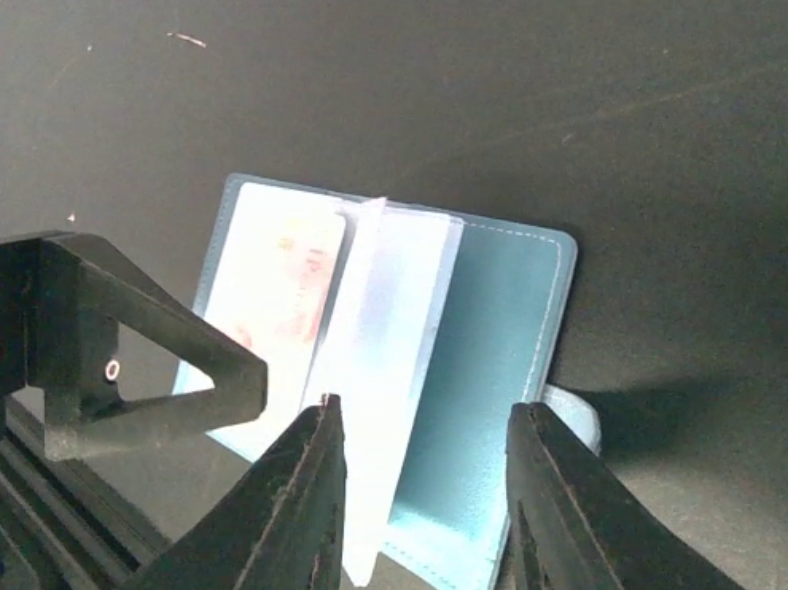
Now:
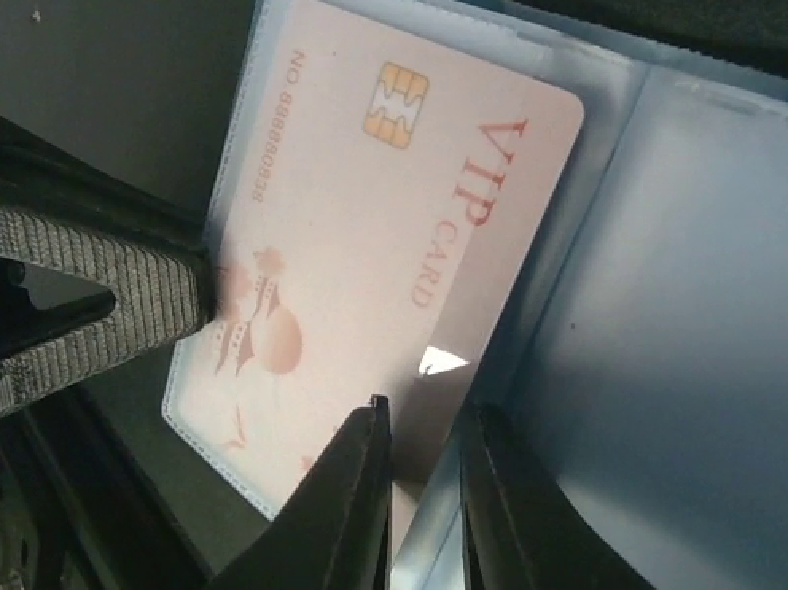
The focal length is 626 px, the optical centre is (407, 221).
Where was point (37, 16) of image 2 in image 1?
[72, 218]
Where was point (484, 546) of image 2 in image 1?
on the gripper
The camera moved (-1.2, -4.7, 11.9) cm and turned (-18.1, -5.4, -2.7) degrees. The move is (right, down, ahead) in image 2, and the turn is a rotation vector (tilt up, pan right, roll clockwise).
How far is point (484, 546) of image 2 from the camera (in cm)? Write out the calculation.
Same point in image 1: it moves with the camera, so can't triangulate
Depth by eye: about 7.0 cm
